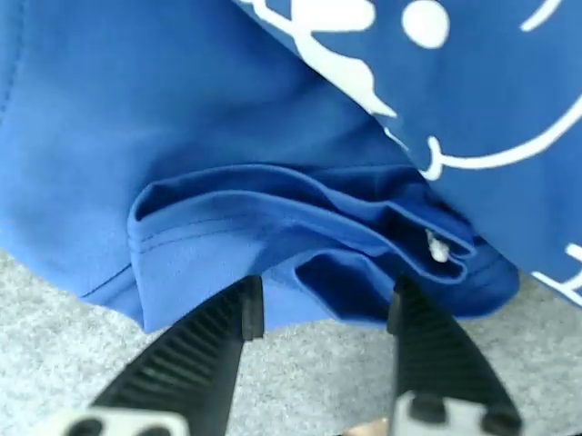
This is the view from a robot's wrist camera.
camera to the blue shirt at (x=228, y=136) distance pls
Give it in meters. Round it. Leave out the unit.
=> 0.12
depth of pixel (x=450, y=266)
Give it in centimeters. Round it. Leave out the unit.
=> 13
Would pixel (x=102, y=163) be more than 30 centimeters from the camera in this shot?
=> no
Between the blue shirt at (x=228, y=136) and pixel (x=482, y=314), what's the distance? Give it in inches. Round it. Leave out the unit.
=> 4
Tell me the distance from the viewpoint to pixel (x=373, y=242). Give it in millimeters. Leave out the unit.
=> 134
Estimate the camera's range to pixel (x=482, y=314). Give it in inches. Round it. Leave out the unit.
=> 6
